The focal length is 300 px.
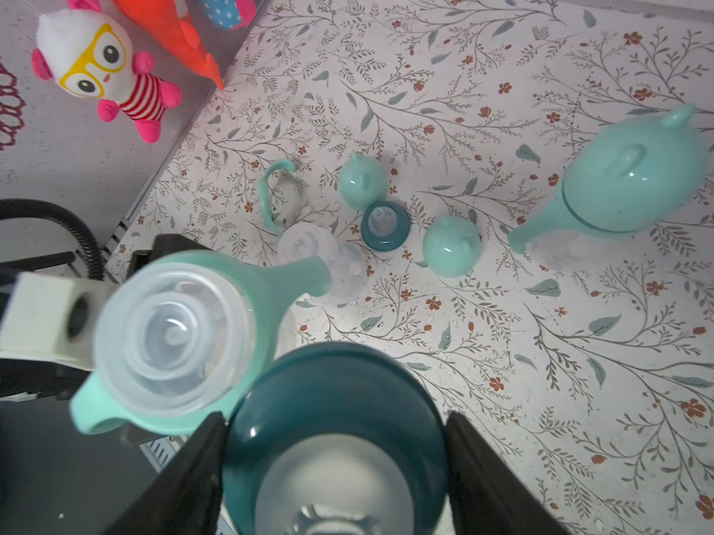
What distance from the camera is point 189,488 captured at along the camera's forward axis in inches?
2.78

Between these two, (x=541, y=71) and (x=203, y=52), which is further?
(x=203, y=52)

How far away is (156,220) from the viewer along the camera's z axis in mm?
550

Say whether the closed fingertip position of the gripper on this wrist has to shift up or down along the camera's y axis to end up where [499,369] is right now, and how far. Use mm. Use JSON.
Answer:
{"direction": "down", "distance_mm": 58}

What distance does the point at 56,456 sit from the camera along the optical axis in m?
0.489

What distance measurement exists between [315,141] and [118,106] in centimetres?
33.8

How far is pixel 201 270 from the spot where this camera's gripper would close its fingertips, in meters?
0.073

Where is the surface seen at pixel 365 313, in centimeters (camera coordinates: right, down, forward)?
(1.0, 5.7, 40.6)

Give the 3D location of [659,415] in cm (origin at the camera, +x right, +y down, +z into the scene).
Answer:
(28.9, 13.2, 31.1)

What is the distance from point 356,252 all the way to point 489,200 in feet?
0.594

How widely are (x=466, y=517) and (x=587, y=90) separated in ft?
1.598

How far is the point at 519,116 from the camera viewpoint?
410 mm

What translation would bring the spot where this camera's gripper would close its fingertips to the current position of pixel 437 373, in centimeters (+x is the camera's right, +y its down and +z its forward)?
(10.1, 6.8, 27.0)

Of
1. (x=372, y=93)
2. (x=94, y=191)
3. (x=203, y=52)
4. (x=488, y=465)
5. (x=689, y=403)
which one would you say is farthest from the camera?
(x=94, y=191)

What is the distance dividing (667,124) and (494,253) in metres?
0.197

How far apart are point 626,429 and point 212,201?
620mm

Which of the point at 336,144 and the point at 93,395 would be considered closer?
the point at 93,395

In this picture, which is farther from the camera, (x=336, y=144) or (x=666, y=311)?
(x=336, y=144)

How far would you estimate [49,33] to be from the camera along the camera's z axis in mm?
374

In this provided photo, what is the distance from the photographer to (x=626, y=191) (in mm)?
209

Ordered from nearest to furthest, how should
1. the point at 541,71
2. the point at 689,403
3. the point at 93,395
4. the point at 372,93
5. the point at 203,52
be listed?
the point at 93,395 → the point at 689,403 → the point at 541,71 → the point at 372,93 → the point at 203,52

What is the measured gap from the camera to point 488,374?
35.3 cm

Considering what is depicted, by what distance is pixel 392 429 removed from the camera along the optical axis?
8.1 centimetres

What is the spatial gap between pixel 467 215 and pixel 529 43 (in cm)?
24.9

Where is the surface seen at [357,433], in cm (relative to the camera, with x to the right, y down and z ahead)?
(0.0, 4.0, 7.9)

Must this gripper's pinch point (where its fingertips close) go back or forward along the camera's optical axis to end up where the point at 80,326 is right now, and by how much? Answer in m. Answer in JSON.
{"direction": "forward", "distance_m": 0.029}

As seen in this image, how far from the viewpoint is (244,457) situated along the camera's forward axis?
8.0 centimetres
